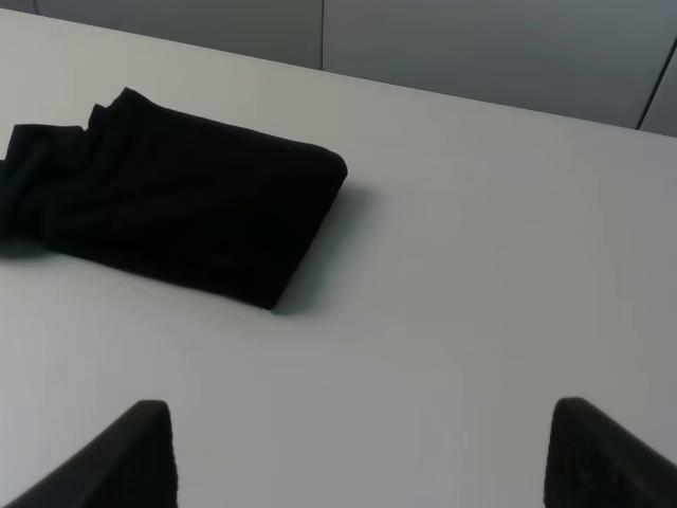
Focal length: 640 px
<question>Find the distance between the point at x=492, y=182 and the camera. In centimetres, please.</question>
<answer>56 cm.</answer>
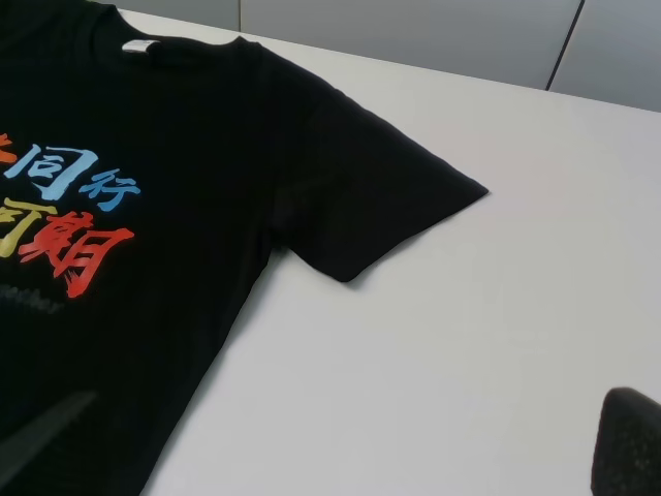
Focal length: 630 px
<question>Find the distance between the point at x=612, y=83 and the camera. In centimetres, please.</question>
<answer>76 cm.</answer>
